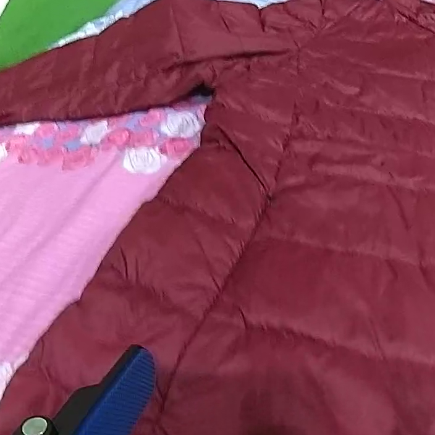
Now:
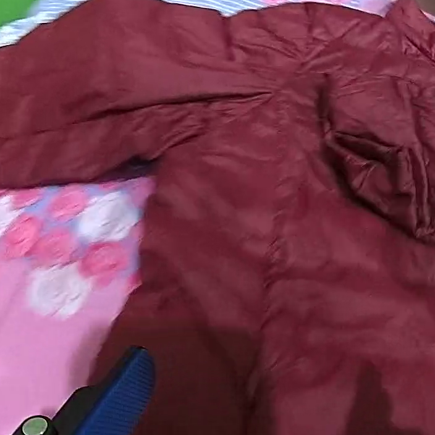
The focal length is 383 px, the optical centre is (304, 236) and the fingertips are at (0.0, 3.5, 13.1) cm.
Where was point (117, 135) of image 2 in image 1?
[186, 77]
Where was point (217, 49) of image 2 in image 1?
[254, 26]
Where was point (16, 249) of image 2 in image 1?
[112, 144]
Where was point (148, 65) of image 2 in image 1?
[206, 35]
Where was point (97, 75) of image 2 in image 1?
[171, 43]
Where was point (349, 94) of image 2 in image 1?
[352, 49]
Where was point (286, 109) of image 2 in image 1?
[304, 60]
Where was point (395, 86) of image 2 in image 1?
[386, 43]
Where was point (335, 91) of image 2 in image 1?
[341, 48]
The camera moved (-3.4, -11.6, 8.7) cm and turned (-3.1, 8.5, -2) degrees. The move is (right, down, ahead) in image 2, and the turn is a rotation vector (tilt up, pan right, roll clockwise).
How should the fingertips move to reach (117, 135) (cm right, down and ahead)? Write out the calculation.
In image 1: (186, 77)
Lens distortion: too large to triangulate
Estimated depth ≈ 23.7 cm
Right of the camera ≈ -13.0 cm
Down from the camera ≈ -7.1 cm
Offset = (right, down, depth) − fingertips = (-13.0, -7.1, 23.7) − (0.0, 3.5, 13.1) = (-13.0, -10.6, 10.6) cm
Between the fingers? no
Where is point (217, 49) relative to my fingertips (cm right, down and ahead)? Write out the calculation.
In image 1: (254, 26)
Lens distortion: too large to triangulate
Estimated depth ≈ 29.9 cm
Right of the camera ≈ -7.5 cm
Down from the camera ≈ -16.3 cm
Offset = (right, down, depth) − fingertips = (-7.5, -16.3, 29.9) − (0.0, 3.5, 13.1) = (-7.5, -19.8, 16.8) cm
Between the fingers? no
